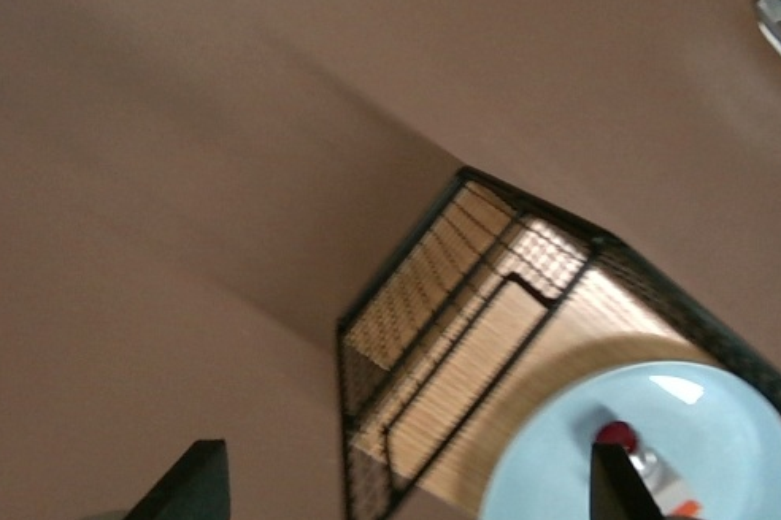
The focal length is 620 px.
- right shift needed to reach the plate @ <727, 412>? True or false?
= true
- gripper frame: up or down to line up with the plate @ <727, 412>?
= down
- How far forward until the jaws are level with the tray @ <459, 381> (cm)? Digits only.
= 15.6
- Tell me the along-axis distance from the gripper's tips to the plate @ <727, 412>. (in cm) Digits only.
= 17.5
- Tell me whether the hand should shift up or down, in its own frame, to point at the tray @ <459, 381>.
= down
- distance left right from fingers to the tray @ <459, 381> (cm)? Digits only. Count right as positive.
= 1.6
